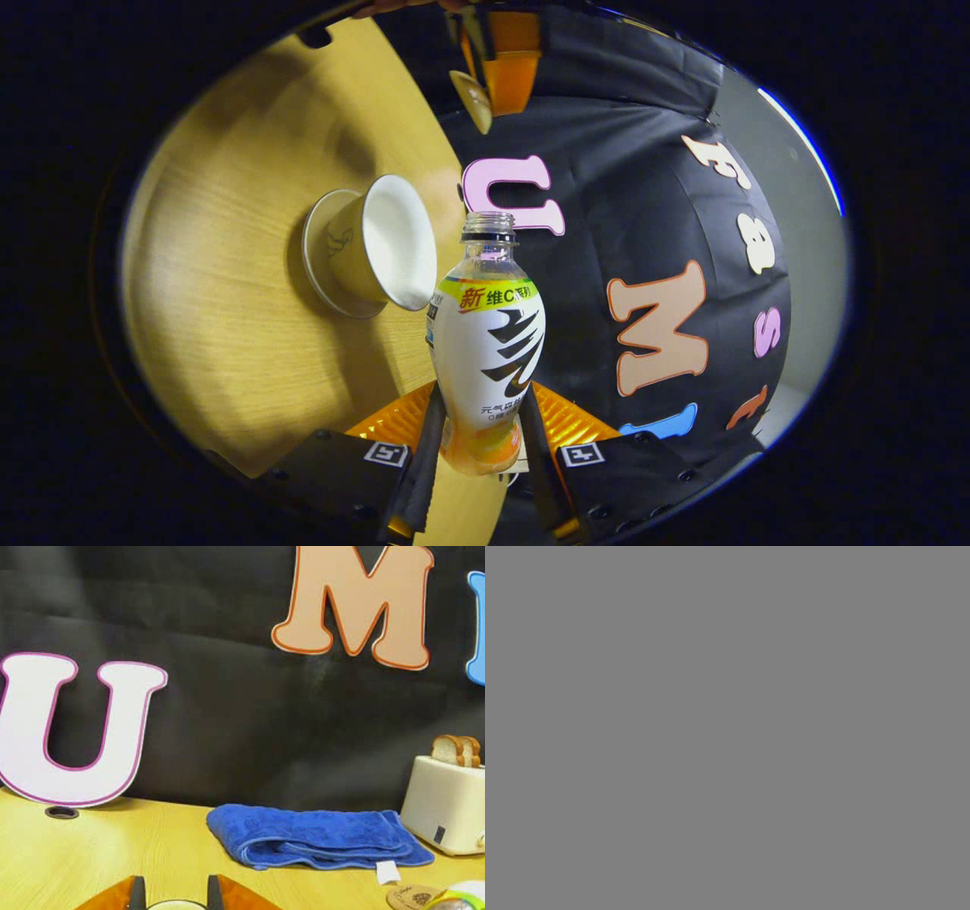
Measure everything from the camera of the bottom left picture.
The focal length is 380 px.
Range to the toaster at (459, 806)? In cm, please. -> Roughly 49.5 cm from the viewpoint.
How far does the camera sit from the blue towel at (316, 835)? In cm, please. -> About 50.4 cm from the camera.
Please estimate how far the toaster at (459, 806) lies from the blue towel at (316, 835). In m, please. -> It comes to 0.236 m.
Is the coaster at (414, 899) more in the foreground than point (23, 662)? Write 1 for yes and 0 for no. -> 1
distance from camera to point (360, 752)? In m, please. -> Looks like 0.690 m.
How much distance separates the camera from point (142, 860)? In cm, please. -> 40.7 cm, roughly.
